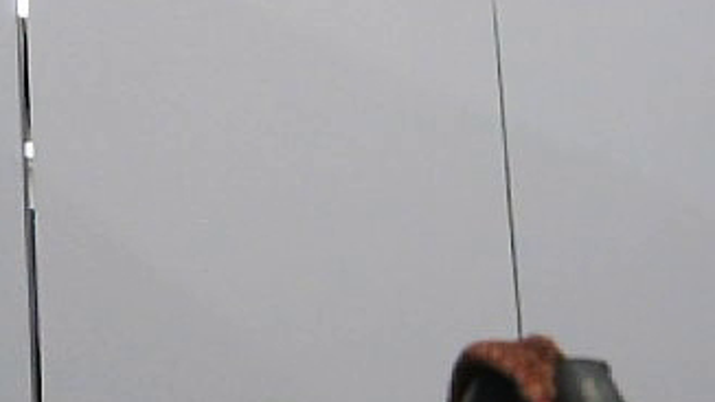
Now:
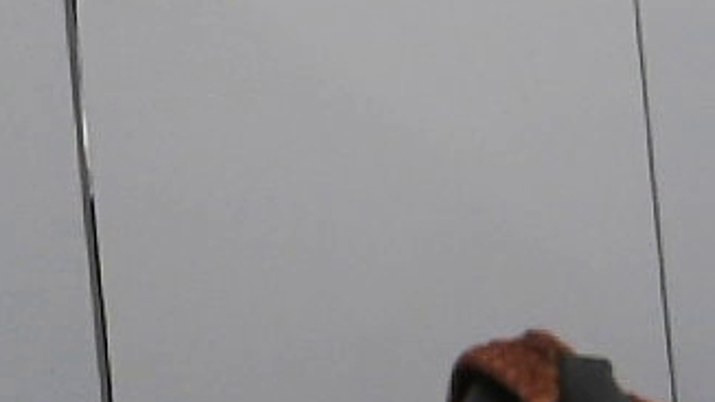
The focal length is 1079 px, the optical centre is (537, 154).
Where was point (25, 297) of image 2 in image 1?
out of view
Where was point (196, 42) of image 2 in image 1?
[118, 316]
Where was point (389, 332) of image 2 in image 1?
out of view
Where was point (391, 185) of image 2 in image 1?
out of view
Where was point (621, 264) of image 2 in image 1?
out of view
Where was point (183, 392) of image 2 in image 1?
out of view
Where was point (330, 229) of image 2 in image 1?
out of view
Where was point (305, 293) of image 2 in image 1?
out of view
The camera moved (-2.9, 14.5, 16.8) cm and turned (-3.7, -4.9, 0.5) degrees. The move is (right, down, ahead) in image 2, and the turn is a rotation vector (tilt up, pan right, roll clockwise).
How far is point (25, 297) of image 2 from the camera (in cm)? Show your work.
Match in image 1: out of view, so can't triangulate
Depth by eye ≈ 67.4 cm
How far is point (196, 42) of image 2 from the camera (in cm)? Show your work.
Match in image 1: (118, 316)
Lens distortion: small
Corrected for the turn = (118, 316) rotated by (3.7, 4.9, -0.5) degrees = (225, 245)
Parallax in y = 245 - 42 = 203 px
Pixels from centre = 245 - 154 = 91 px
Depth = (focal length · move down - pixels from centre · move ahead) / parallax = (1079 · 14.5 - 91 · 16.8) / 203 = (15645.5 - 1528.8) / 203 = 14116.7 / 203 = 69.5 cm
